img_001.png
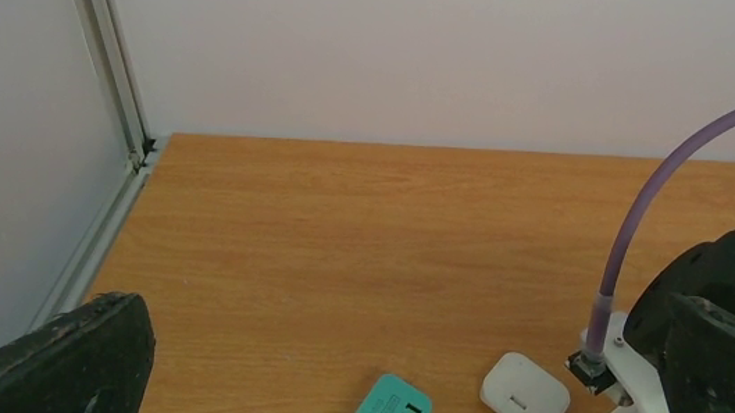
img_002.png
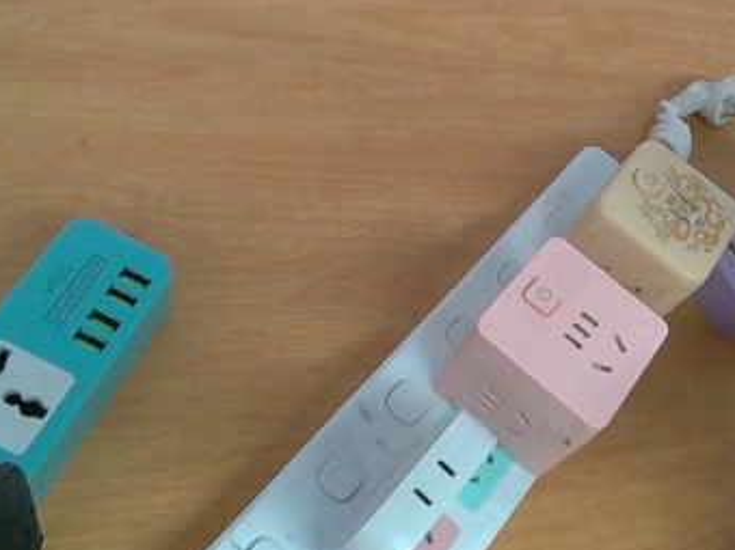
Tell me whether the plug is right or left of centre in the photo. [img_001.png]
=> Right.
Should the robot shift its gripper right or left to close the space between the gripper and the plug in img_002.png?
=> Right.
